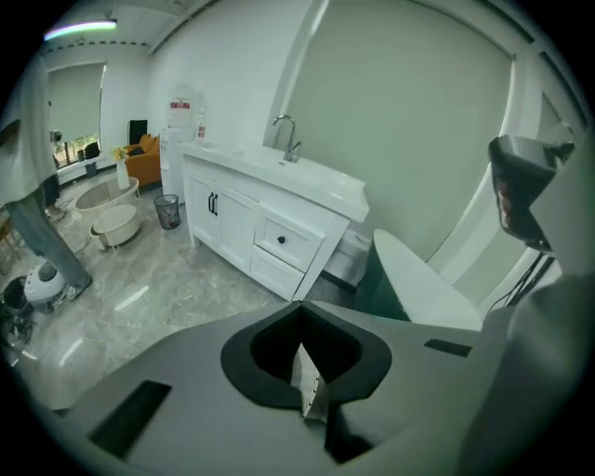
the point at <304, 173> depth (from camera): 0.80 m
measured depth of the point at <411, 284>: 0.83 m
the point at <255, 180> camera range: 0.51 m
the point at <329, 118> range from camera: 0.81 m
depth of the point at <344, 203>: 0.42 m
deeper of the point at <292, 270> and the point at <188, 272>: the point at <188, 272>
